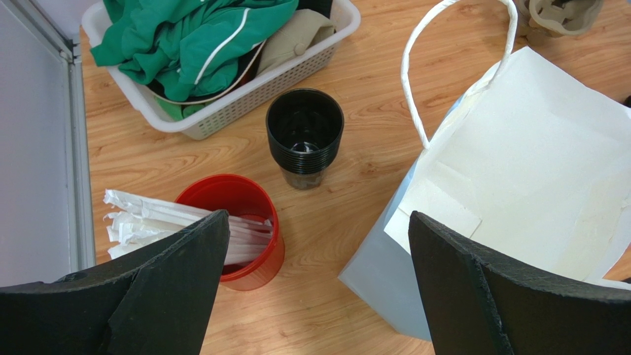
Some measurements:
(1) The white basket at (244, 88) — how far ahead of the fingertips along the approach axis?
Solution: 28.3 cm
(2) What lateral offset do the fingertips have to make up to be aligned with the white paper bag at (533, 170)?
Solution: Right 22.7 cm
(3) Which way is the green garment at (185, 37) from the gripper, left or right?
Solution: Left
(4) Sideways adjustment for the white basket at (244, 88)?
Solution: Left 10.2 cm
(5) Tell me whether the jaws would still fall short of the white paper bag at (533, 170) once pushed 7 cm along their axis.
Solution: Yes
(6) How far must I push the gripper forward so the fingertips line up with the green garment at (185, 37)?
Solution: 31.6 cm
